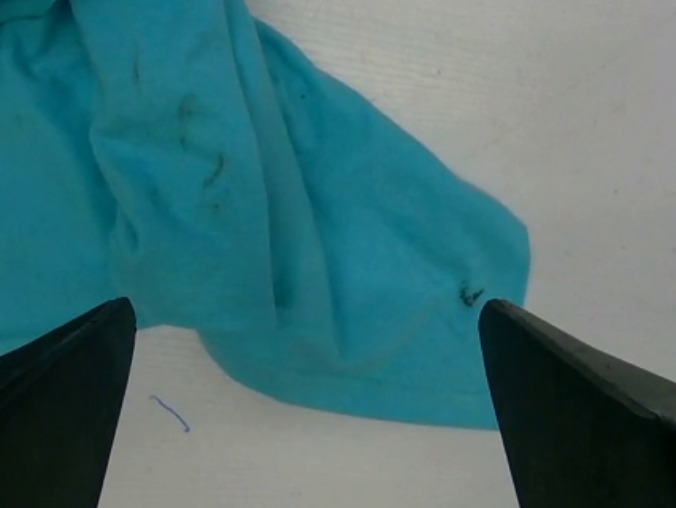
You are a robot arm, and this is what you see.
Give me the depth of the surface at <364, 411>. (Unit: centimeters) Its depth is about 29.6 centimeters.
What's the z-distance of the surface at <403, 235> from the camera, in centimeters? Close to 28.1 centimeters.
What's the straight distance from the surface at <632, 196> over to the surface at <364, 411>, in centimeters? 16.4 centimeters or so.
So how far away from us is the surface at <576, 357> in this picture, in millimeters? The depth is 106 millimeters.
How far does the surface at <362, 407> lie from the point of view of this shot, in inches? About 11.6 inches.
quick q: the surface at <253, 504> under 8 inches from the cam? no
